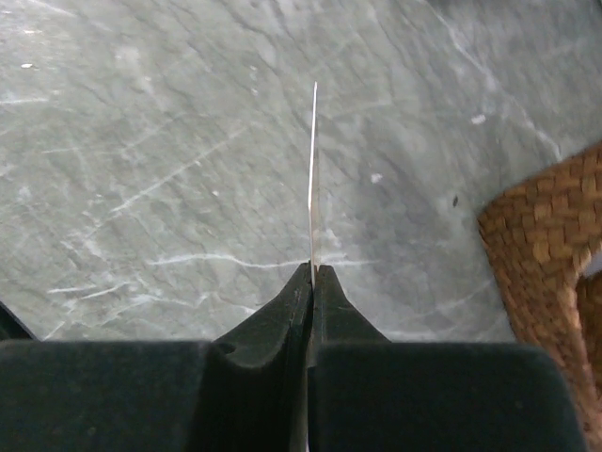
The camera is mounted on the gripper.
**Question:** How far does the spot at (584,427) lie from the point of view of this shot? I need it in millimeters.
**Answer:** Roughly 223 mm

**Question:** Give the 3D distance separating the spot at (227,88) and the spot at (514,195). I need it in millimeters.
**Answer:** Roughly 169 mm

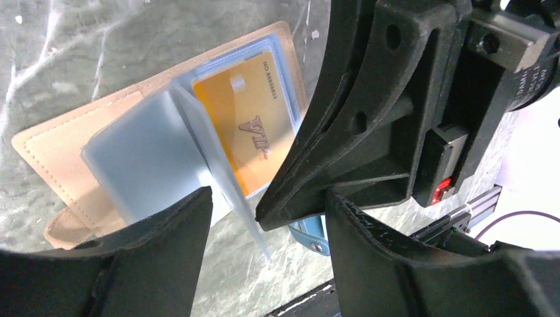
**Question:** How far does the spot at (84,174) lie from the point of view of this shot? I need it in millimeters.
**Answer:** Roughly 147 mm

**Question:** Give the 3D distance separating the spot at (204,183) and the spot at (439,105). I need it in millimeters.
**Answer:** Roughly 141 mm

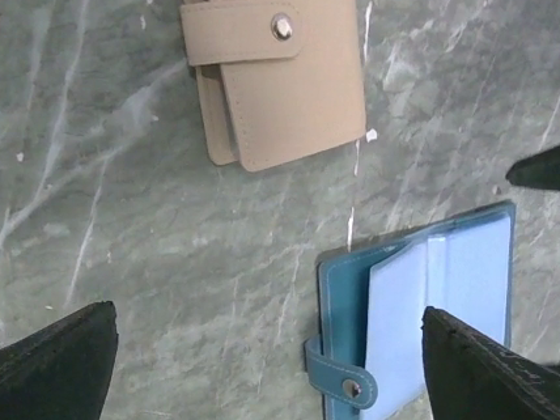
**Question:** How far does the spot at (390,109) lie from the point of view of this shot? I need it in millimeters.
**Answer:** Roughly 294 mm

**Question:** Give the 3D distance separating the spot at (143,28) and the spot at (63,225). I need it in millimeters.
**Answer:** Roughly 80 mm

